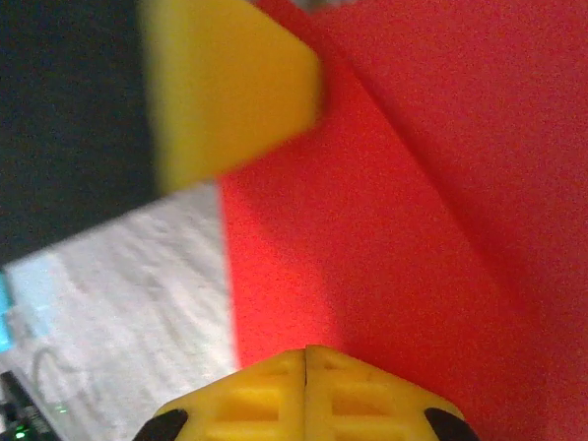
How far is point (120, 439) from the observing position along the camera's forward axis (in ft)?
0.749

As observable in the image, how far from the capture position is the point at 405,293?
83 mm

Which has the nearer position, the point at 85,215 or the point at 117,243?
the point at 85,215

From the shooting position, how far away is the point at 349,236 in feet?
0.293

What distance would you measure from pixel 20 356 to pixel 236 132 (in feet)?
1.373

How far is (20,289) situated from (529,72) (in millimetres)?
366

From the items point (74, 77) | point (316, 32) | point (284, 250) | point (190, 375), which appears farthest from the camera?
point (190, 375)

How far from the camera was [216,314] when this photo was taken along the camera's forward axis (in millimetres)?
133

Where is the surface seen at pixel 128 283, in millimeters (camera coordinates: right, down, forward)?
(-74, 28, 173)

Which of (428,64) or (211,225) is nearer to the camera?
(428,64)

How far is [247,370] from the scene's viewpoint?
0.079 m

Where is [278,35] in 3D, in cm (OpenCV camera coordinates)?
(-0.3, -3.3, 6.9)

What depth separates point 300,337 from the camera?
0.107 meters

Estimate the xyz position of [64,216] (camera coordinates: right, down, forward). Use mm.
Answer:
(-34, -1, 56)

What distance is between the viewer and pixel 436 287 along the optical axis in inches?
3.05

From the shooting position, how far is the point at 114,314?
0.191 m

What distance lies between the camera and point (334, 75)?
0.271 ft

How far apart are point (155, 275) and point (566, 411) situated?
137 mm

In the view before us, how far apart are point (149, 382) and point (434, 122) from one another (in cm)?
17.5

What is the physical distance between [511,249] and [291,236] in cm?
5.2

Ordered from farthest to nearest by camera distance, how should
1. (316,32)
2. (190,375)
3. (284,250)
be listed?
(190,375) > (284,250) > (316,32)

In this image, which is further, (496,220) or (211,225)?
(211,225)
